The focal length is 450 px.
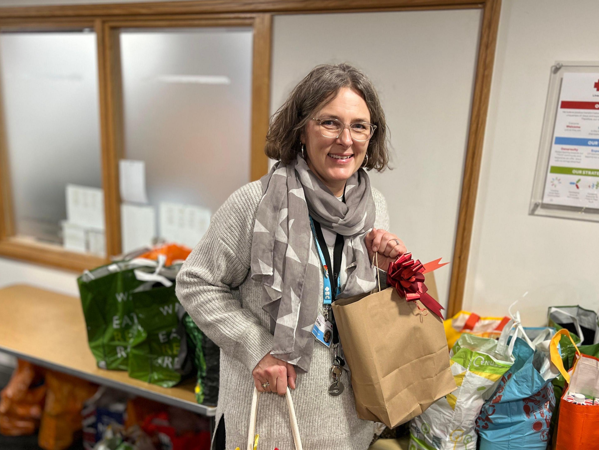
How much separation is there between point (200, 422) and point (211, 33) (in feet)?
6.19

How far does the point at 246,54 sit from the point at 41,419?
2.22 metres

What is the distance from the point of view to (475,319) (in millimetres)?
1753

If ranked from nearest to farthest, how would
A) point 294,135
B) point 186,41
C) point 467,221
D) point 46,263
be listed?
point 294,135 → point 467,221 → point 186,41 → point 46,263

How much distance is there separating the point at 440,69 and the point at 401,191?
505 millimetres

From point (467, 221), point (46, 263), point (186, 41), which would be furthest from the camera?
point (46, 263)

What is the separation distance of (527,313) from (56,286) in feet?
8.63

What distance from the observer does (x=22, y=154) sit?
2.85 metres

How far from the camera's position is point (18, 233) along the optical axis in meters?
3.02

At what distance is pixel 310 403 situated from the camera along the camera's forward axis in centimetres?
122

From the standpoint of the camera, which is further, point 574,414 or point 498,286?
point 498,286

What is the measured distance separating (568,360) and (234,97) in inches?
71.1

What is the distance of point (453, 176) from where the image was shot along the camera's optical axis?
5.94ft

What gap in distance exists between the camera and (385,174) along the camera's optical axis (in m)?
1.94

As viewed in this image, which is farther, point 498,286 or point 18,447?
point 18,447

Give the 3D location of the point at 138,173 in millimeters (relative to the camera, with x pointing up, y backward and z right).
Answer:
(279, -2520, -874)

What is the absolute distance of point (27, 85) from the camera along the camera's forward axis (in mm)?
2731

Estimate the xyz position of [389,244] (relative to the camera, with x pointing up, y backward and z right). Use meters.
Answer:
(-0.05, -1.23, 0.25)

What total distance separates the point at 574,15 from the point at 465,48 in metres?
0.37

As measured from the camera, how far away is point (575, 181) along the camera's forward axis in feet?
5.37

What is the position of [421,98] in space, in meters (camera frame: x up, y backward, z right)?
(0.51, -1.81, 0.49)

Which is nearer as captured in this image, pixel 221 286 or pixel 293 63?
pixel 221 286

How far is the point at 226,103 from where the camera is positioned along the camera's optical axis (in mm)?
2283
